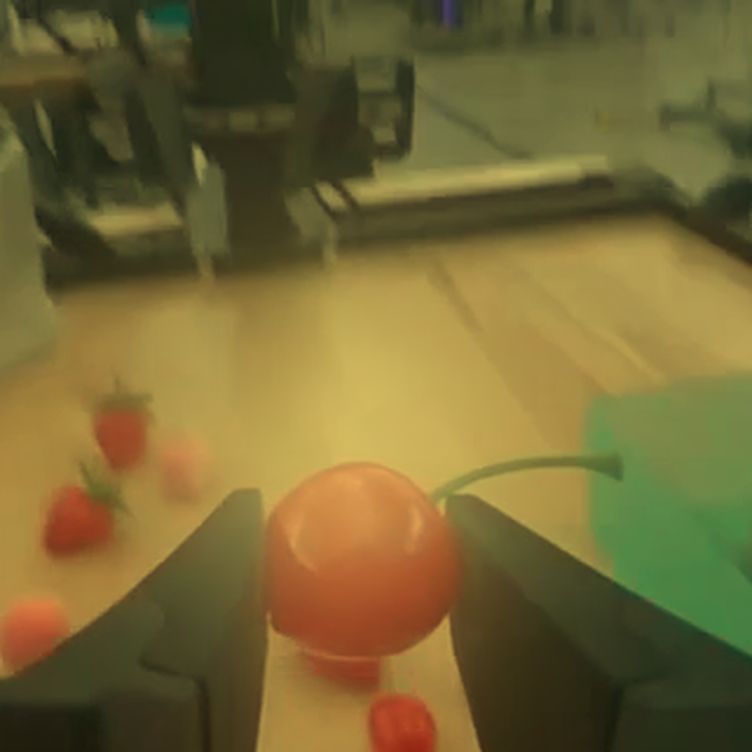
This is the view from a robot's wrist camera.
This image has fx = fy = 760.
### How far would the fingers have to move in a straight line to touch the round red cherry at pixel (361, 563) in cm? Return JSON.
{"result_cm": 1.7}

